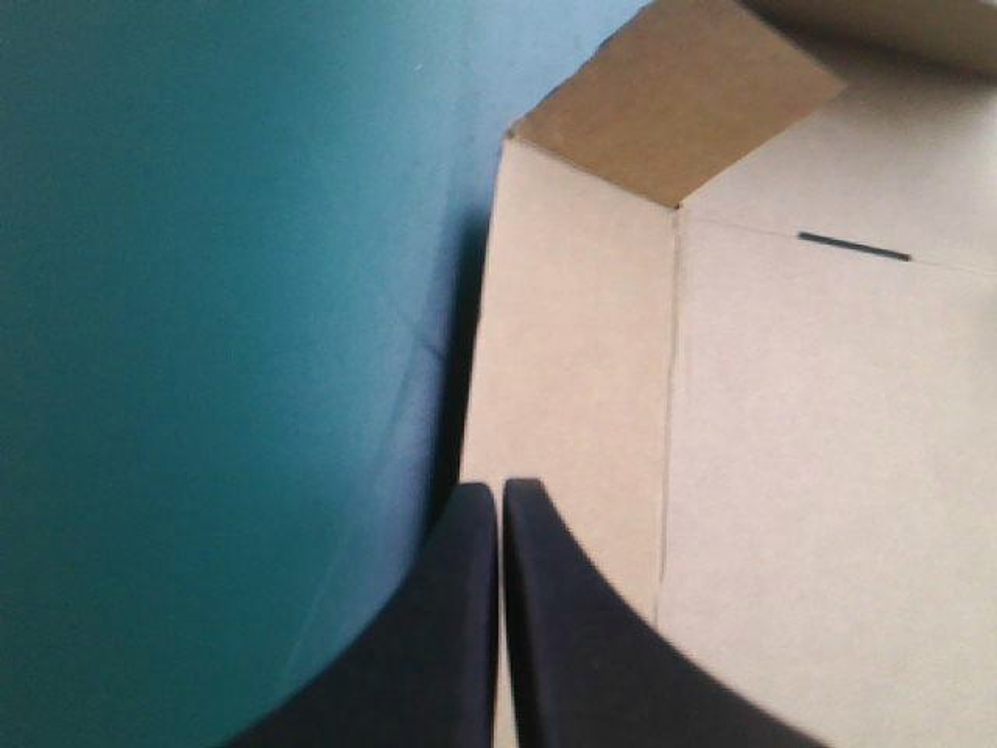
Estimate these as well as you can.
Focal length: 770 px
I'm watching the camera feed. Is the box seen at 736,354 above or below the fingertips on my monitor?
In the photo, the box seen at 736,354 is above the fingertips.
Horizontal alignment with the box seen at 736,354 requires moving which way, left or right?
To grasp the box seen at 736,354, the jaws have to slide right.
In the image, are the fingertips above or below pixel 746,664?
In the image, the fingertips are above pixel 746,664.
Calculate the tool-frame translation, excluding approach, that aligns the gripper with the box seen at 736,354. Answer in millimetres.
In the end effector's frame, pointing the fingers straight at the box seen at 736,354 calls for a shift of 104 mm right and 52 mm down.
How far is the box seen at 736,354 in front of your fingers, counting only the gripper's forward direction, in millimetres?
The approach depth from the fingertips to the box seen at 736,354 is about 203 mm.
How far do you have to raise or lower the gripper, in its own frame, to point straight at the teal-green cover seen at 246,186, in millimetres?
The TCP, moving up or down in the tool frame to center on the teal-green cover seen at 246,186, needs to go 21 mm up.
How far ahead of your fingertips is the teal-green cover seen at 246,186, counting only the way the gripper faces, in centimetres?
The fingertips would come level with the teal-green cover seen at 246,186 after a forward move of 19.5 cm.
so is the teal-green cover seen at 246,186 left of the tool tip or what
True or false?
true
